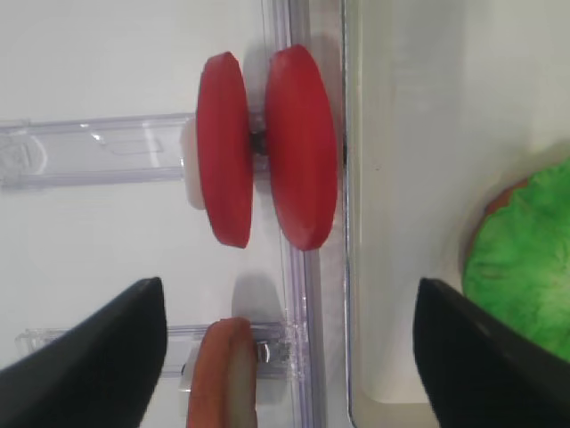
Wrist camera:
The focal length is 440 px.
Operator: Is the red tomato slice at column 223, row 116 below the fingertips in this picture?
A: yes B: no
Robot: B: no
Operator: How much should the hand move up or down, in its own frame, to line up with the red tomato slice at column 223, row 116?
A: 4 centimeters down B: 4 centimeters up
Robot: B: 4 centimeters up
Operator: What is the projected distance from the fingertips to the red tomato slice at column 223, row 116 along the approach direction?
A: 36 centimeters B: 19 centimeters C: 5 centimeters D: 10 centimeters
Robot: C: 5 centimeters
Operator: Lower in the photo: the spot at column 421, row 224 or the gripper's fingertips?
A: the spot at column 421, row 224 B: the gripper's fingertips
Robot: B: the gripper's fingertips
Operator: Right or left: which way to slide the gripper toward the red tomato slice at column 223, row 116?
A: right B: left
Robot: B: left
